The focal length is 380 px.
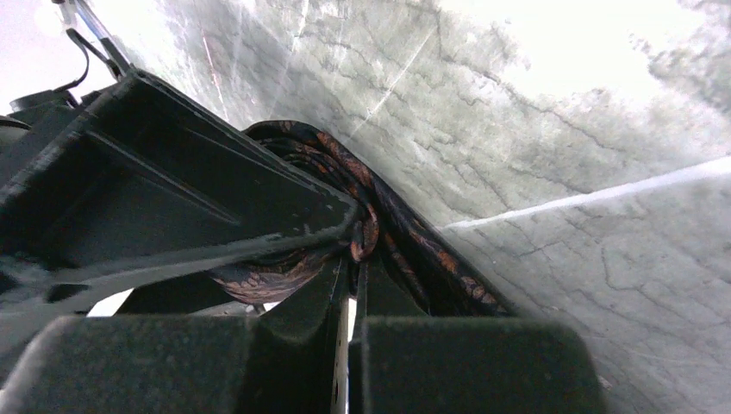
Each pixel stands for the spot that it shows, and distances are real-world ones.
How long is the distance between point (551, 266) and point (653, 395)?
0.035 m

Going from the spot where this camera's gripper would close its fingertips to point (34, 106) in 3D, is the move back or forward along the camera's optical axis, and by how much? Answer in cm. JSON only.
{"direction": "forward", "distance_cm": 26.8}

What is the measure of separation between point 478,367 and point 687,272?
2.09 inches

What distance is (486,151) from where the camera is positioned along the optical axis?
0.081m

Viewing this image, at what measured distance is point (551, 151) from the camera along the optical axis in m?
0.069

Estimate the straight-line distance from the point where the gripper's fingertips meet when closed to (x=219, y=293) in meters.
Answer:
0.065

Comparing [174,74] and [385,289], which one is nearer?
[385,289]

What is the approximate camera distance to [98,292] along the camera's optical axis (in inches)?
4.05

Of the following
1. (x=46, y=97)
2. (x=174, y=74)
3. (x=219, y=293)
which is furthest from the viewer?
(x=46, y=97)

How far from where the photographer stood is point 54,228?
4.13 inches

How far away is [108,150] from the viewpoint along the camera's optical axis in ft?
0.362

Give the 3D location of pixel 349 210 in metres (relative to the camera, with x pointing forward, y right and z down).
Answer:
(0.121, -0.007, 0.002)

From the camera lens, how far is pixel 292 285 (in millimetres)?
138

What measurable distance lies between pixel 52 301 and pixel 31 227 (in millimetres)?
21

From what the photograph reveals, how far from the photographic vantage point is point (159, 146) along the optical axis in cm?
11.8

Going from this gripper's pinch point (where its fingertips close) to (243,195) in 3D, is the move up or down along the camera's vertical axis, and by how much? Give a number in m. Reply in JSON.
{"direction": "up", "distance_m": 0.022}

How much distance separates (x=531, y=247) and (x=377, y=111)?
0.178ft

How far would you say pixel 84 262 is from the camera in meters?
0.102

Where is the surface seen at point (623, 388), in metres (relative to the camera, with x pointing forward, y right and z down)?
(0.088, 0.060, 0.044)

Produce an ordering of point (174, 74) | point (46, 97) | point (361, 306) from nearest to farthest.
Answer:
point (361, 306) → point (174, 74) → point (46, 97)

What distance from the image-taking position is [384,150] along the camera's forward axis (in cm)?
11.3

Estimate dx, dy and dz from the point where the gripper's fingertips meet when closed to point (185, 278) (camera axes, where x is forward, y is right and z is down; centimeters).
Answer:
(1.4, -7.6, 1.3)

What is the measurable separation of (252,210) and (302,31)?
57 mm

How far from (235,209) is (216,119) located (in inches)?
1.16

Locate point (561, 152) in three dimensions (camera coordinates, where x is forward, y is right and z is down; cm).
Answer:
(6.7, 3.4, -1.0)

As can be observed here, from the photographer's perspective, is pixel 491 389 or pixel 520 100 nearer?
pixel 491 389

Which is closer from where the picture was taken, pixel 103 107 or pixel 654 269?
pixel 654 269
